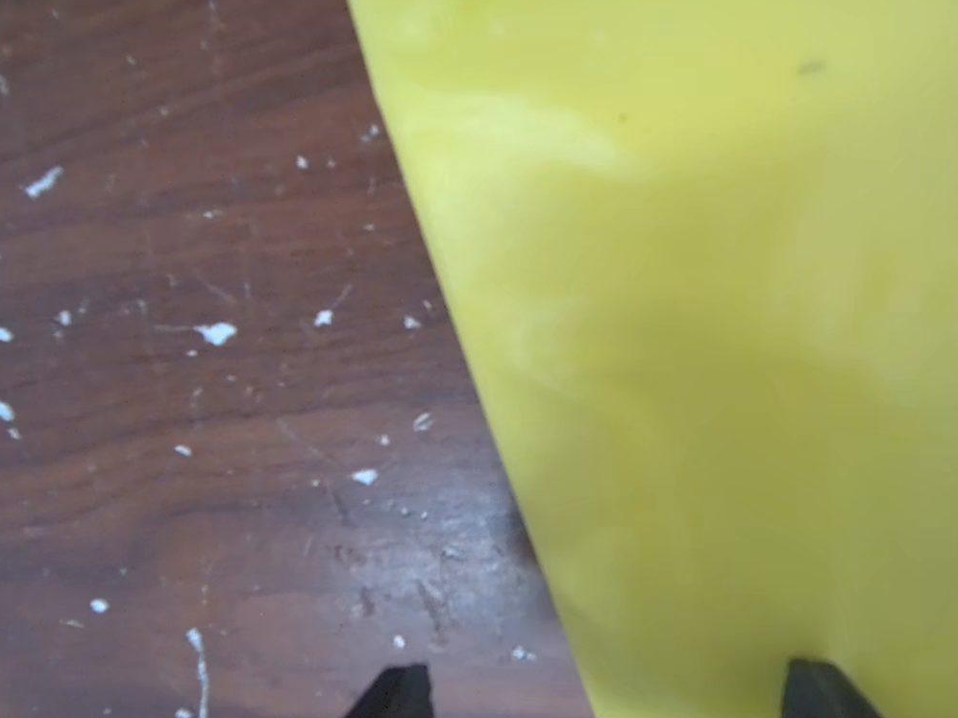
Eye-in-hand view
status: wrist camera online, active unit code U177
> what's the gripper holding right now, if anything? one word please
nothing
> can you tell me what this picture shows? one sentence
a smooth, shiny yellow sheet-like item lies on a dark brown wood-grain surface that's scratched and dotted with pale chips, with two dark gripper tips at the bottom edge.
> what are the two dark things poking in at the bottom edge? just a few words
the gripper's finger tips
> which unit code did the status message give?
the status message gave the unit code U177.
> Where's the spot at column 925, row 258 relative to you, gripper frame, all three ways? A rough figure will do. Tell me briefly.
Move the gripper 42mm to the right, 58mm up and 19mm forward.
